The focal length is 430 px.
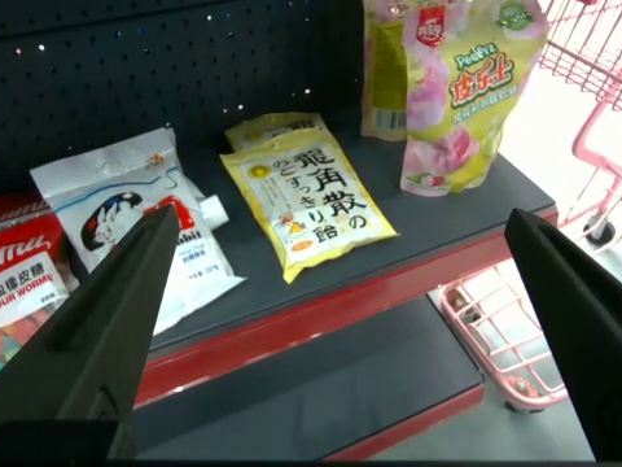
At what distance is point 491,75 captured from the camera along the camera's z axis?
43.8cm

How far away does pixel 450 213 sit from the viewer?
489 millimetres

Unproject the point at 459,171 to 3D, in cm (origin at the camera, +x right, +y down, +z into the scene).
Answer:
(16.8, -7.0, 48.6)

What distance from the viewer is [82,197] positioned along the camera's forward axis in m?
0.432

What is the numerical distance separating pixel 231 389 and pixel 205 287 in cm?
41.0

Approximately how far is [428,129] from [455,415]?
1.846 ft

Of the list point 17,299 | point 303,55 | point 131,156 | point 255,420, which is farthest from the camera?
point 255,420

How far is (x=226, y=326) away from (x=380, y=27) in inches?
14.18

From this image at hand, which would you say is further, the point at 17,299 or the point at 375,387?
the point at 375,387

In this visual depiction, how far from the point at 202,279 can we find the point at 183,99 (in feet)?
0.828

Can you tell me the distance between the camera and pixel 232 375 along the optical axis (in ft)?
2.488

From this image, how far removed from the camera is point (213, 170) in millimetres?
529

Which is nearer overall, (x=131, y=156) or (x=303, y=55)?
(x=131, y=156)

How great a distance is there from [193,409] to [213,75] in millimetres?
534

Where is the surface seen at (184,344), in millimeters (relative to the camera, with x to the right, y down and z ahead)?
(-114, 100, 381)

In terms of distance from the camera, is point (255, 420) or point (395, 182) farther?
point (255, 420)

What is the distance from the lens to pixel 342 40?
56.6cm

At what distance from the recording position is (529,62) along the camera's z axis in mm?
447

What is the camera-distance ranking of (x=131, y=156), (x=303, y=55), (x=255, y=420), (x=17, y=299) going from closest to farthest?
(x=17, y=299), (x=131, y=156), (x=303, y=55), (x=255, y=420)

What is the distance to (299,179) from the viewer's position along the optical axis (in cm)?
48.0

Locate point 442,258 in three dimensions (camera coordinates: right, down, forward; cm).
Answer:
(14.1, 2.8, 45.9)

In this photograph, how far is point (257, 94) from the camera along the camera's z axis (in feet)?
1.858

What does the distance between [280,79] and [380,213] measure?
23.7 cm
